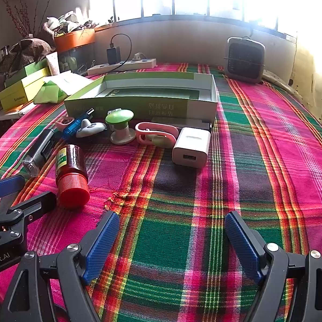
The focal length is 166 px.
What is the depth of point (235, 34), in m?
0.446
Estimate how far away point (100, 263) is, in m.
0.074
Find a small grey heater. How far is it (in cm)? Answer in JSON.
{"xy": [244, 60], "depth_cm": 35.4}
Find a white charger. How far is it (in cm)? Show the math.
Pixel: (192, 147)
Opposite edges: (174, 144), (208, 150)
Size in the image = sqrt((208 - 174)^2 + (150 - 144)^2) = 35 px
Physical size ≈ 3.2 cm
Depth = focal length * physical size / size in the image = 166 * 3.2 / 35 = 15.2 cm
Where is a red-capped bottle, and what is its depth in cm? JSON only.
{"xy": [71, 170], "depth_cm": 12.2}
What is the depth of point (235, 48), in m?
0.343
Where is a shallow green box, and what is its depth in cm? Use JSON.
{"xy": [142, 103], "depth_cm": 20.6}
